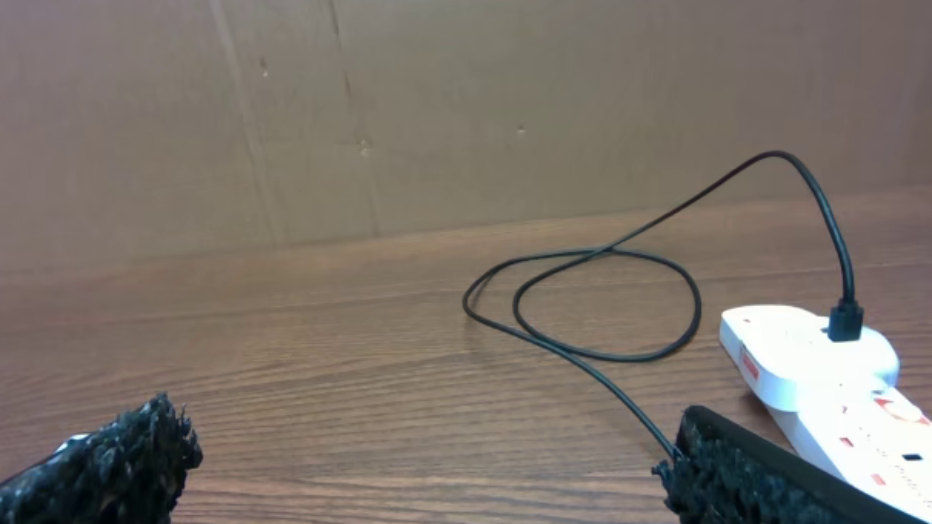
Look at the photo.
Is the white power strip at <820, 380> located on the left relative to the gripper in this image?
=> no
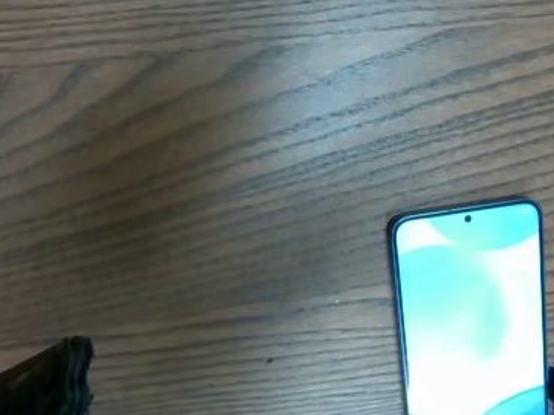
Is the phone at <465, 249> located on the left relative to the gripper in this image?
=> no
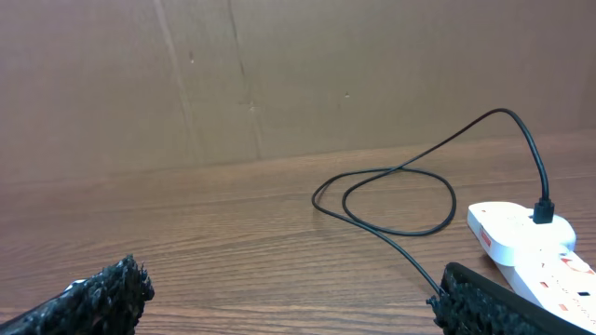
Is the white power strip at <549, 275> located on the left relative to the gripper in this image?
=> no
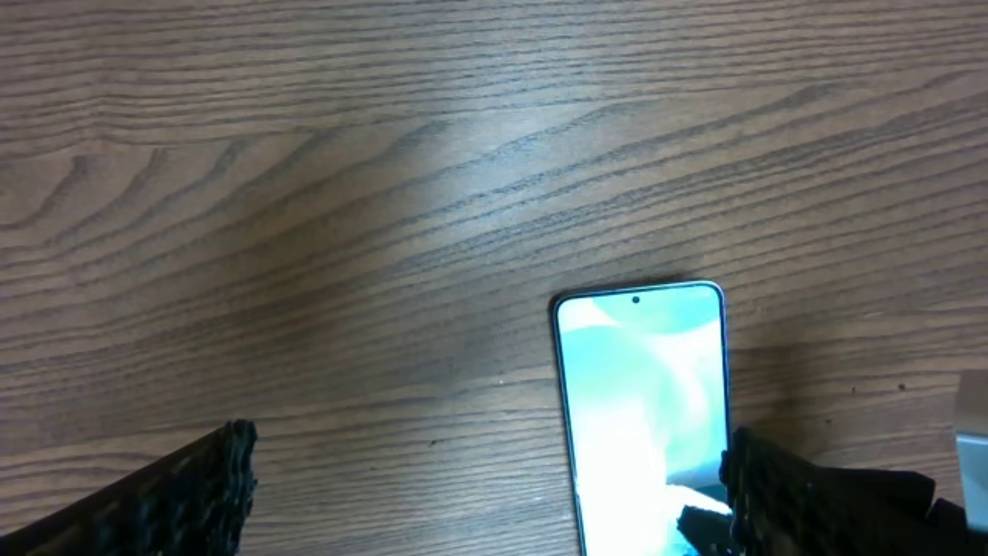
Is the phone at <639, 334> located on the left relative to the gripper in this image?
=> no
